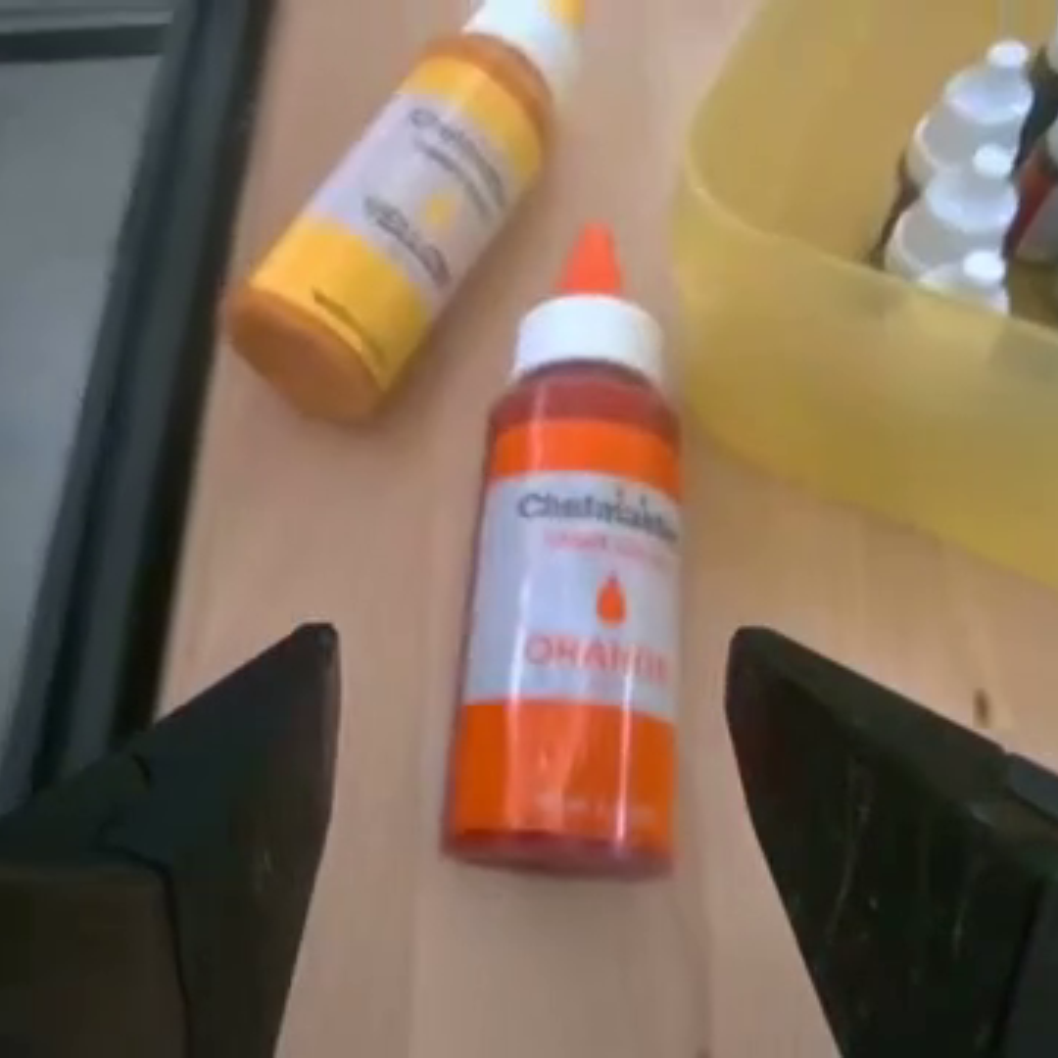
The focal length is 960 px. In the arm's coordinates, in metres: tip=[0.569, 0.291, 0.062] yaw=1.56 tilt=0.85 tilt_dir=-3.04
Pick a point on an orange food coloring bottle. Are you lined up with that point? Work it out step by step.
Orange food coloring bottle: at (589, 601)
Where the gripper would land if lowered straight down: (552, 739)
Gap right in the picture ≈ 0.007 m
Gap up in the picture ≈ 0.020 m
Picture right, in the arm's axes = (cos(yaw), sin(yaw)) = (cos(1.56), sin(1.56)) = (0.011, 1.000)
Picture up, in the arm's axes = (-sin(yaw), cos(yaw)) = (-1.000, 0.011)
Move = gap right × picture right + gap up × picture up = 0.007 × (0.011, 1.000) + 0.020 × (-1.000, 0.011) = (-0.020, 0.007) m
New position = tip + move = (0.569, 0.291) + (-0.020, 0.007) = (0.549, 0.298) m
Length of the move = √((-0.020)² + 0.007²) = 0.021 m
Lined up (within 0.02 m)? 0.021 ≥ 0.02, so no
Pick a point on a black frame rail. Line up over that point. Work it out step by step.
Black frame rail: at (177, 265)
Where the gripper would land if lowered straight down: (552, 739)
Gap right in the picture ≈ -0.081 m
Gap up in the picture ≈ 0.119 m
Picture right, in the arm's axes = (cos(yaw), sin(yaw)) = (cos(1.56), sin(1.56)) = (0.011, 1.000)
Picture up, in the arm's axes = (-sin(yaw), cos(yaw)) = (-1.000, 0.011)
Move = gap right × picture right + gap up × picture up = -0.081 × (0.011, 1.000) + 0.119 × (-1.000, 0.011) = (-0.120, -0.080) m
New position = tip + move = (0.569, 0.291) + (-0.120, -0.080) = (0.449, 0.211) m
Length of the move = √((-0.120)² + (-0.080)²) = 0.144 m
Already lined up (within 0.02 m)? 0.144 ≥ 0.02, so no
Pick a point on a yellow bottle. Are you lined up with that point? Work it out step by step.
Yellow bottle: at (395, 204)
Where the gripper would land if lowered straight down: (552, 739)
Gap right in the picture ≈ -0.025 m
Gap up in the picture ≈ 0.104 m
Picture right, in the arm's axes = (cos(yaw), sin(yaw)) = (cos(1.56), sin(1.56)) = (0.011, 1.000)
Picture up, in the arm's axes = (-sin(yaw), cos(yaw)) = (-1.000, 0.011)
Move = gap right × picture right + gap up × picture up = -0.025 × (0.011, 1.000) + 0.104 × (-1.000, 0.011) = (-0.104, -0.024) m
New position = tip + move = (0.569, 0.291) + (-0.104, -0.024) = (0.465, 0.267) m
Length of the move = √((-0.104)² + (-0.024)²) = 0.107 m
Lined up (within 0.02 m)? 0.107 ≥ 0.02, so no
